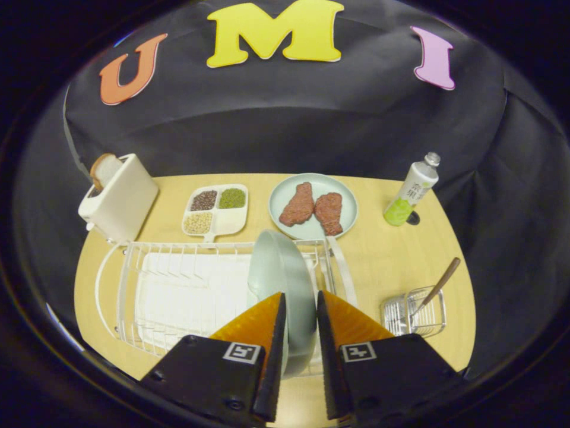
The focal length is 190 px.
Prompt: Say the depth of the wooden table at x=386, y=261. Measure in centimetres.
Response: roughly 37.8 centimeters

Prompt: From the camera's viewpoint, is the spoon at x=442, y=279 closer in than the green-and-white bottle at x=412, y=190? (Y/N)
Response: Y

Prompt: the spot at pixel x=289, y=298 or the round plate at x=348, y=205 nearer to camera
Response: the spot at pixel x=289, y=298

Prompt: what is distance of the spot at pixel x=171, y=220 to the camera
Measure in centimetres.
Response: roughly 44.9 centimeters

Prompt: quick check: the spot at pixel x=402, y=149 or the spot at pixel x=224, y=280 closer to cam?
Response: the spot at pixel x=224, y=280

